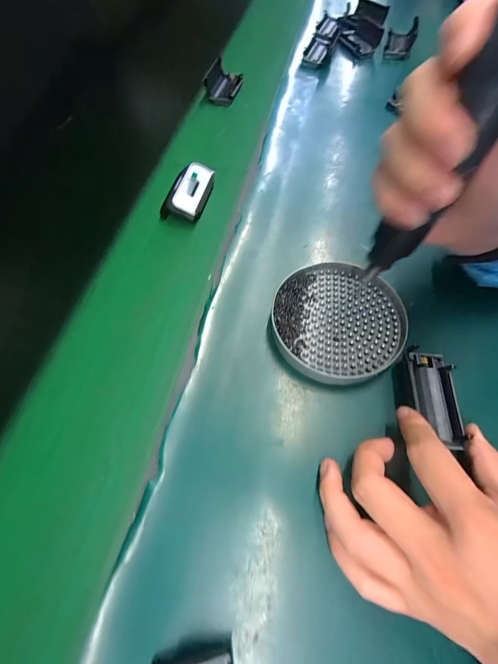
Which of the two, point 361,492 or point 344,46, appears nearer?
point 361,492

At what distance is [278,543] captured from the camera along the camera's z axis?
21.0cm

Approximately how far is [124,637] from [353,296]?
0.30 meters

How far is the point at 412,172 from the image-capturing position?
0.17m

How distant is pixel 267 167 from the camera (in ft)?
1.26

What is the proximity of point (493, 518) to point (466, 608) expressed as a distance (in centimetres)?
4.6

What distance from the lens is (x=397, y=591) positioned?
176 mm

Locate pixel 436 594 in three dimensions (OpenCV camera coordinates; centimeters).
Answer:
(9.8, 13.8, 16.2)

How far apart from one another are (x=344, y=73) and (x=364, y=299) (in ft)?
1.48

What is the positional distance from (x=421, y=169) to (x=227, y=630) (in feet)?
0.97

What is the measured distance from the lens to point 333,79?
19.35 inches

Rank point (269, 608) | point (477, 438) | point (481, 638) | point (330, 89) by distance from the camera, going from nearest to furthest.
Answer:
point (481, 638) → point (269, 608) → point (477, 438) → point (330, 89)

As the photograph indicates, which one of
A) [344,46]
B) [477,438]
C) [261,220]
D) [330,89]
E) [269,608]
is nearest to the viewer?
[269,608]

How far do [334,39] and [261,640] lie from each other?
778 mm

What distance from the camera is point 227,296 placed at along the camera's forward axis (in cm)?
29.3

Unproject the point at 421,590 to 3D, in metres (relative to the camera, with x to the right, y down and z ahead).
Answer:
(0.093, 0.139, 0.167)

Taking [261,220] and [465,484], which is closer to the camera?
[465,484]

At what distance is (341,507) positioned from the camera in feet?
0.64

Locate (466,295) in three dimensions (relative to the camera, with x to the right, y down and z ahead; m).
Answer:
(0.211, -0.035, 0.301)

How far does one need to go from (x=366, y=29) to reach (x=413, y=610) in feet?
2.51

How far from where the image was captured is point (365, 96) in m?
0.47

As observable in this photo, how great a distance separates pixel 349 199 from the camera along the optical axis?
0.37 metres

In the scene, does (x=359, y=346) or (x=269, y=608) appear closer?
(x=269, y=608)
